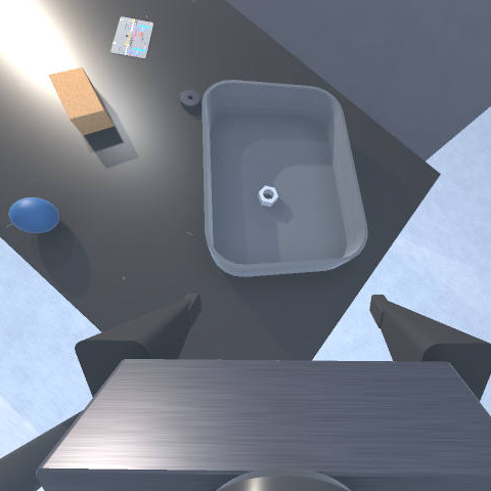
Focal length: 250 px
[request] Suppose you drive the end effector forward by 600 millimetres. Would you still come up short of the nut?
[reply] Nope
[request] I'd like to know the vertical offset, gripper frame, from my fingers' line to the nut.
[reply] 32 millimetres up
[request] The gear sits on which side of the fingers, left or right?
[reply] Left
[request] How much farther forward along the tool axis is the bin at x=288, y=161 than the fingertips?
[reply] About 294 millimetres
